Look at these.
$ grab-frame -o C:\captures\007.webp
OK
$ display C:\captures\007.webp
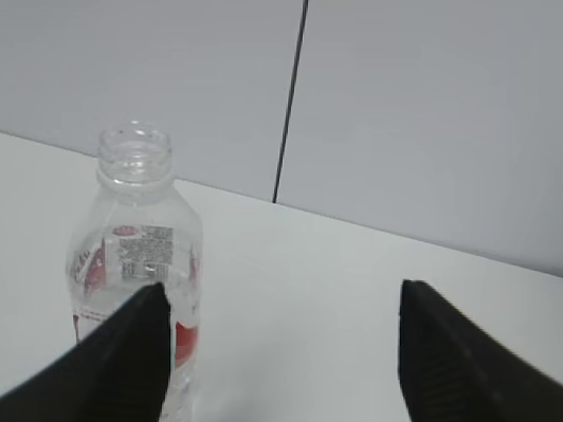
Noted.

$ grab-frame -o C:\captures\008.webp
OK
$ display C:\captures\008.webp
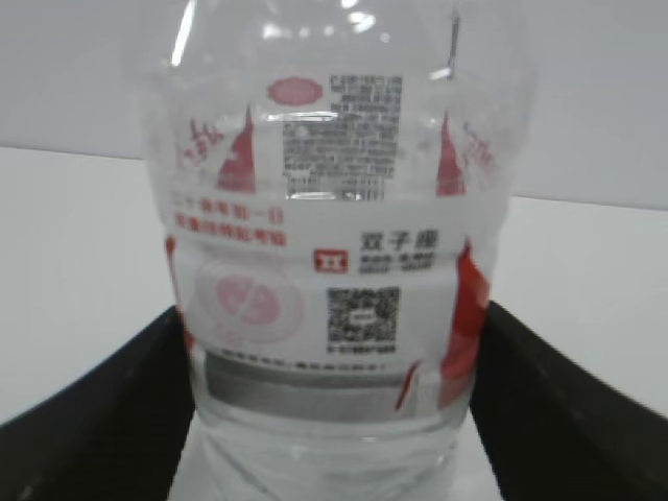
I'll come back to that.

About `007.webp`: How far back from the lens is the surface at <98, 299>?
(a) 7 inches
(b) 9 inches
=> b
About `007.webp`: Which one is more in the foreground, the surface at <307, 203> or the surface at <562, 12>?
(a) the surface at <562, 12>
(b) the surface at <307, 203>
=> a
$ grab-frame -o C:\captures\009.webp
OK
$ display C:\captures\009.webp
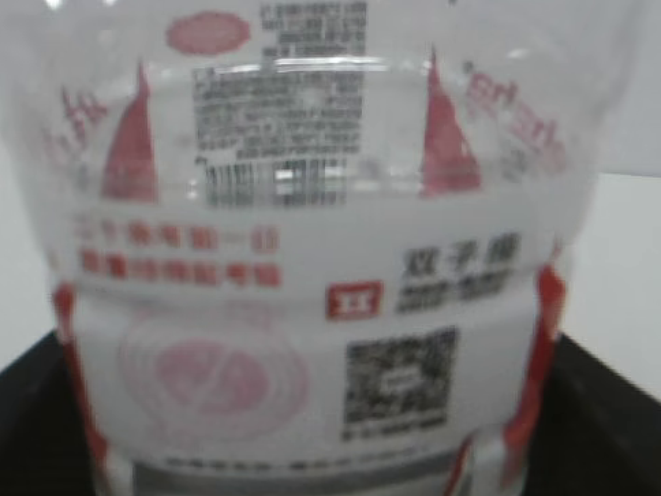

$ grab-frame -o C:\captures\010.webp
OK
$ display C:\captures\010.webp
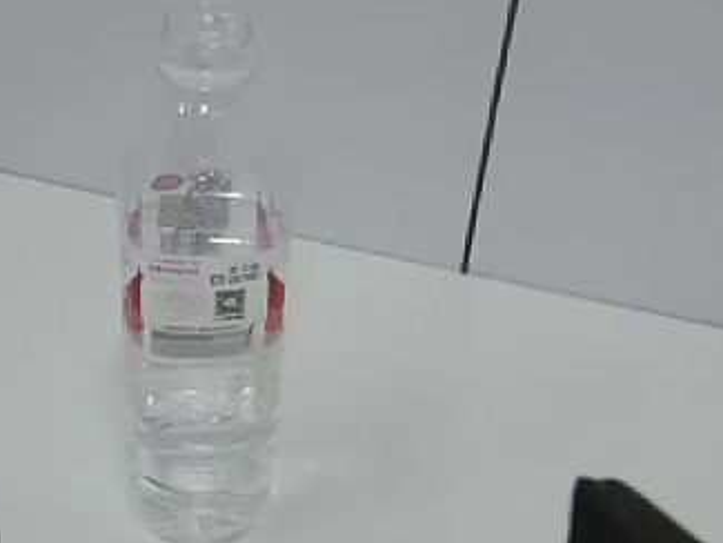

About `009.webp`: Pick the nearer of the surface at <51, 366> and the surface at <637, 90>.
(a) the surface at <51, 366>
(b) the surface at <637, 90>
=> a
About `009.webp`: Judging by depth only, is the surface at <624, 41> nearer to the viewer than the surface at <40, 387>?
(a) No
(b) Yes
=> a
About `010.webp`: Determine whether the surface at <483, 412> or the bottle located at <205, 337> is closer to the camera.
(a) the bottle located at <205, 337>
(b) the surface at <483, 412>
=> a
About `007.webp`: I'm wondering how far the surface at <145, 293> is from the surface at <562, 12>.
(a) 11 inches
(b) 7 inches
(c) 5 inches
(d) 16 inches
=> d
